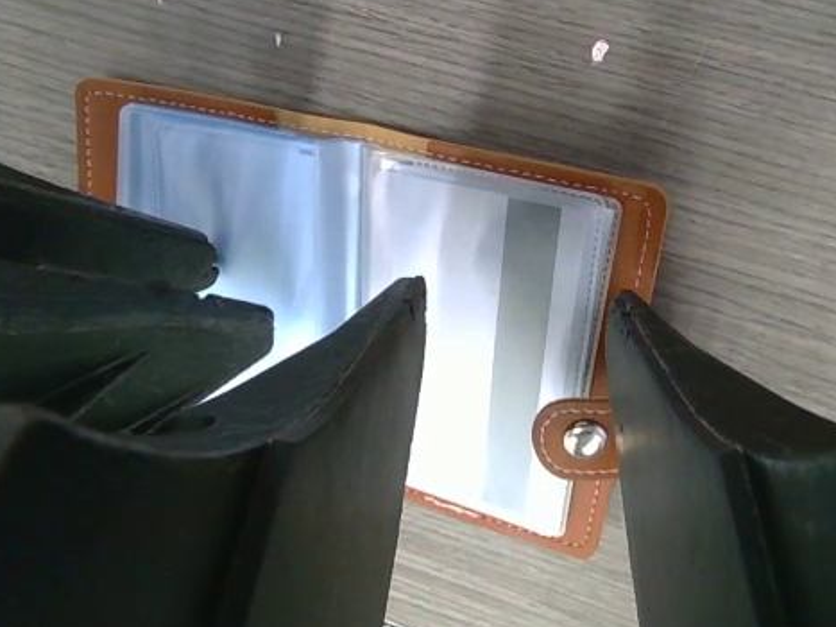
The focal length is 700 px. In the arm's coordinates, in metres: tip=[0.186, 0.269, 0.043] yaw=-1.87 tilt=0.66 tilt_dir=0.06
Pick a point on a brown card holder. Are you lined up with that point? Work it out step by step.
Brown card holder: pixel (636, 246)
Where the gripper would land if it went straight down: (535, 274)
Offset right in the image ≈ 0.024 m
Offset up in the image ≈ 0.008 m
Image right, in the arm's axes = (cos(yaw), sin(yaw)) = (cos(-1.87), sin(-1.87)) = (-0.295, -0.956)
Image up, in the arm's axes = (-sin(yaw), cos(yaw)) = (0.956, -0.295)
Move = offset right × image right + offset up × image up = 0.024 × (-0.295, -0.956) + 0.008 × (0.956, -0.295) = (0.001, -0.025) m
Target = tip + move = (0.186, 0.269) + (0.001, -0.025) = (0.187, 0.244) m
Length of the move = √(0.001² + (-0.025)²) = 0.025 m
Lined up (within 0.02 m)? 0.025 ≥ 0.02, so no
